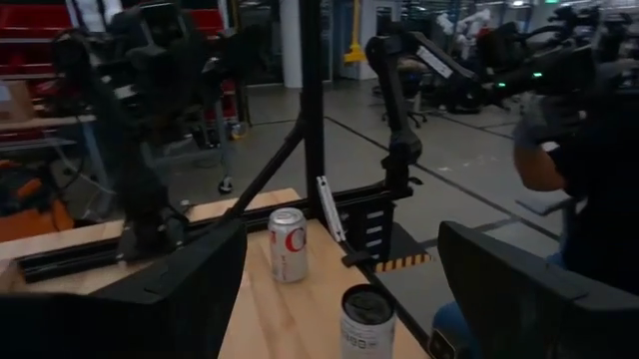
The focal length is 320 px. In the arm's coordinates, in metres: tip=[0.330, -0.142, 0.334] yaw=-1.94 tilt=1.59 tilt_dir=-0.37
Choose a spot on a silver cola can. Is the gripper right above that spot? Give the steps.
Silver cola can: at (287, 220)
Where the gripper would land: below the image
Gap right in the image ≈ -0.071 m
Gap up in the image ≈ 0.389 m
Image right, in the arm's axes = (cos(yaw), sin(yaw)) = (cos(-1.94), sin(-1.94)) = (-0.361, -0.933)
Image up, in the arm's axes = (-sin(yaw), cos(yaw)) = (0.933, -0.361)
Move = gap right * image right + gap up * image up = -0.071 * (-0.361, -0.933) + 0.389 * (0.933, -0.361) = (0.389, -0.074) m
Goal = tip + move = (0.330, -0.142) + (0.389, -0.074) = (0.719, -0.216) m
Distance to move = sqrt(0.389^2 + (-0.074)^2) = 0.396 m
Lined up (within 0.02 m)? 0.396 >= 0.02, so no
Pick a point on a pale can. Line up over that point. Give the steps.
Pale can: at (369, 318)
Where the gripper would land: below the image
Gap right in the image ≈ 0.032 m
Gap up in the image ≈ 0.152 m
Image right, in the arm's axes = (cos(yaw), sin(yaw)) = (cos(-1.94), sin(-1.94)) = (-0.361, -0.933)
Image up, in the arm's axes = (-sin(yaw), cos(yaw)) = (0.933, -0.361)
Move = gap right * image right + gap up * image up = 0.032 * (-0.361, -0.933) + 0.152 * (0.933, -0.361) = (0.130, -0.085) m
Goal = tip + move = (0.330, -0.142) + (0.130, -0.085) = (0.460, -0.227) m
Distance to move = sqrt(0.130^2 + (-0.085)^2) = 0.155 m
Lined up to begin with (within 0.02 m)? 0.155 >= 0.02, so no
